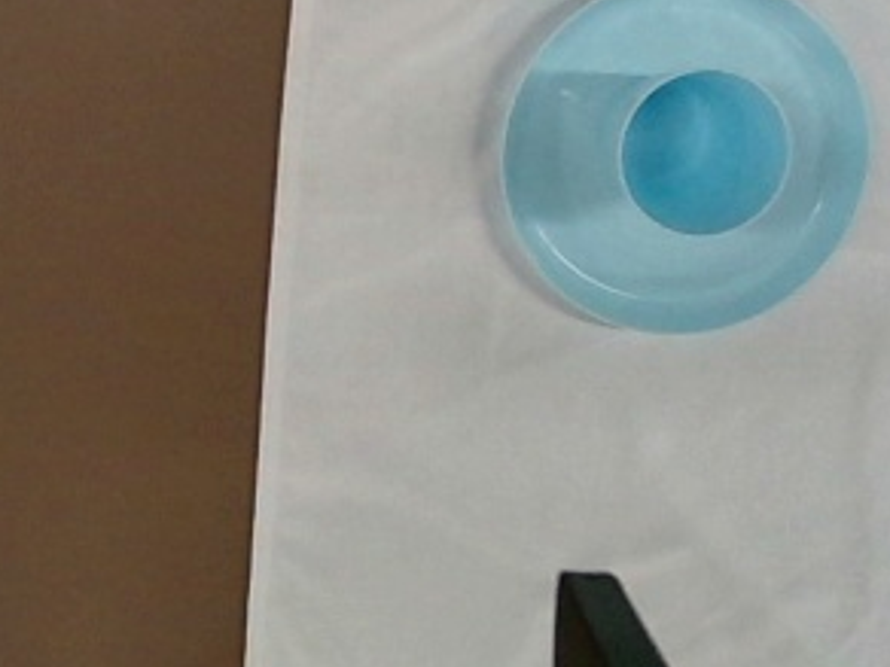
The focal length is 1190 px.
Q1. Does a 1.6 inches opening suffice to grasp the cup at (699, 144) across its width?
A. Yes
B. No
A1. B

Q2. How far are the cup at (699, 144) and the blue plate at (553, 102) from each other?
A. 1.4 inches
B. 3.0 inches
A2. B

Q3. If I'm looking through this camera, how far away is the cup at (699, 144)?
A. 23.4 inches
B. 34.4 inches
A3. A

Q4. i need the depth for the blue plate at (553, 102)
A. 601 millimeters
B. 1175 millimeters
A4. A

